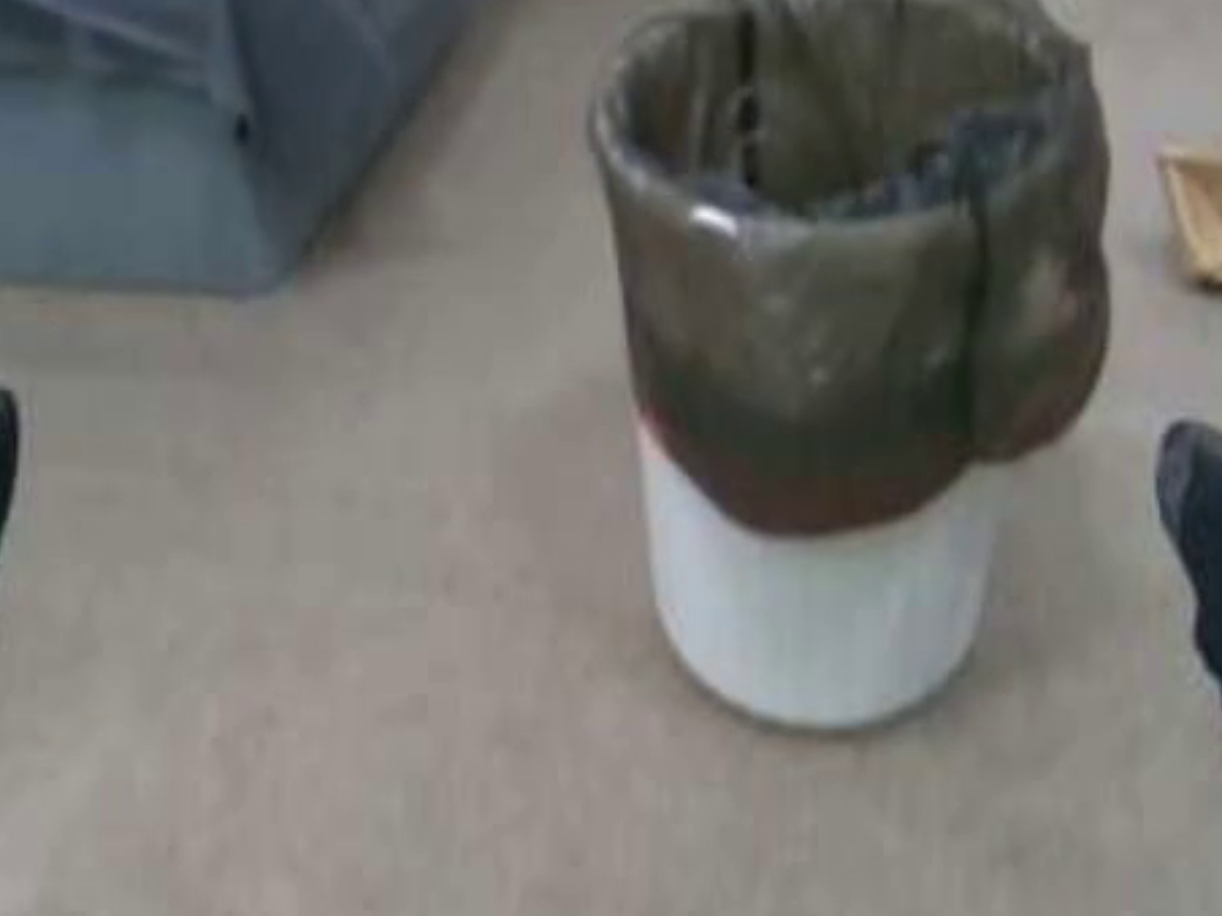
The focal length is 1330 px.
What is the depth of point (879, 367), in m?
0.617
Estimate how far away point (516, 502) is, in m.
0.938
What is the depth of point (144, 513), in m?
0.990
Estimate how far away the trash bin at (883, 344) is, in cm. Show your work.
True size ≈ 23.2 cm
Opposite edges: (633, 379), (1108, 313)
Apparent size = √((1108 − 633)² + (379 − 313)²) = 480 px
Depth = focal length × true size / apparent size = 1330 × 23.2 / 480 = 64.3 cm
